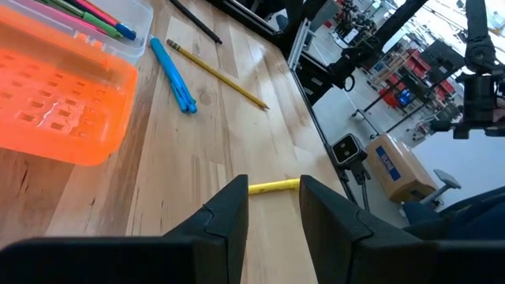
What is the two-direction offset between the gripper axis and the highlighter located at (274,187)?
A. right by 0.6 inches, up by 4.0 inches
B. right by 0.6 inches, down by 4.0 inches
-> B. right by 0.6 inches, down by 4.0 inches
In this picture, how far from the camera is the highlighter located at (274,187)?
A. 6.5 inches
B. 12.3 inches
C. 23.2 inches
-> B. 12.3 inches
